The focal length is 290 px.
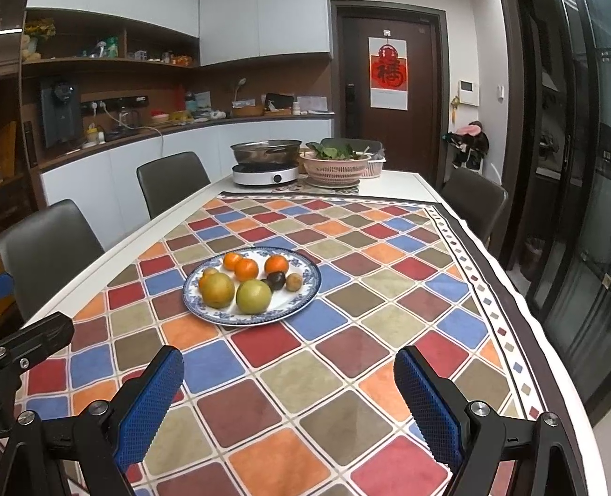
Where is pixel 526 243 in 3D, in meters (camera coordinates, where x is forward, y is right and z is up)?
(1.671, 1.638, 0.067)

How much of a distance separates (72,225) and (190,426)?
91.5 cm

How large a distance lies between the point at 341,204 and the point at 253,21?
6.065 ft

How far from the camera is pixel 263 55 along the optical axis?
1769mm

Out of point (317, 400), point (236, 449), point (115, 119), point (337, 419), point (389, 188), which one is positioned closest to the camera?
point (236, 449)

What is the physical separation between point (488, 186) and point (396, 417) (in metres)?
0.764

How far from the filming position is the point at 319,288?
41.8 cm

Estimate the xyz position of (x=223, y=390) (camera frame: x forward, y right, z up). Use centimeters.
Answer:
(27.2, -8.7, -15.3)

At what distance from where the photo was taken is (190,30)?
163.7 centimetres

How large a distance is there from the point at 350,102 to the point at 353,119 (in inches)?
6.17

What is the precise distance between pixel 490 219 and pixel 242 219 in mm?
671

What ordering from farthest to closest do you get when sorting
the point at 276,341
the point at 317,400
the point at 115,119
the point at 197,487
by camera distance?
the point at 115,119
the point at 276,341
the point at 317,400
the point at 197,487

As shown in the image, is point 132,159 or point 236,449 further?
point 132,159

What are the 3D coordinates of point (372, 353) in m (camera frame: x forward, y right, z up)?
(0.323, 0.082, -0.125)

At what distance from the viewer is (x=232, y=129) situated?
2067mm

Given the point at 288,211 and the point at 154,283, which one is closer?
the point at 154,283

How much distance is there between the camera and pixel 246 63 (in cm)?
191.3

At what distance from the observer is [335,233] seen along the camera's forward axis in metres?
0.636

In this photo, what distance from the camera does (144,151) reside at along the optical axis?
128.7 centimetres

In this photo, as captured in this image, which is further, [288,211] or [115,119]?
[115,119]

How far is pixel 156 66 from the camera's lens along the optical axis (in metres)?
1.559

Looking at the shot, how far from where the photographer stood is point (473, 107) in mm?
1923

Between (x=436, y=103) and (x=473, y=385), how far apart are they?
99.49 inches
